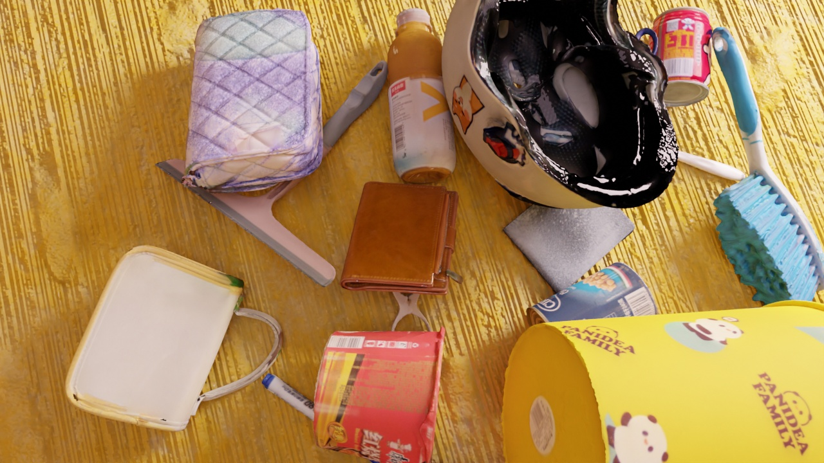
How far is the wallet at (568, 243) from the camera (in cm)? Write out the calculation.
Edge pixels: (541, 276), (621, 209)
Real span ≈ 11.5 cm
Span in the image = √((621 - 541)² + (276 - 209)²) = 104 px
Focal length ≈ 590 px
Distance from the camera = focal length · real span / span in the image = 590 · 11.5 / 104 = 65.2 cm
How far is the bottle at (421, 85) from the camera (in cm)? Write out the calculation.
Edge pixels: (412, 7), (426, 182)
Real span ≈ 19.2 cm
Span in the image = √((426 - 412)² + (182 - 7)²) = 176 px
Distance from the camera = focal length · real span / span in the image = 590 · 19.2 / 176 = 64.4 cm
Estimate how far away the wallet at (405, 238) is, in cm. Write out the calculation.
Edge pixels: (349, 240), (455, 240)
Real span ≈ 10.8 cm
Span in the image = 455 - 349 = 106 px
Distance from the camera = focal length · real span / span in the image = 590 · 10.8 / 106 = 60.1 cm
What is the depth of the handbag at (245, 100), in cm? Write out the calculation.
Edge pixels: (253, 10), (253, 190)
Real span ≈ 18.7 cm
Span in the image = 190 - 10 = 180 px
Distance from the camera = focal length · real span / span in the image = 590 · 18.7 / 180 = 61.3 cm
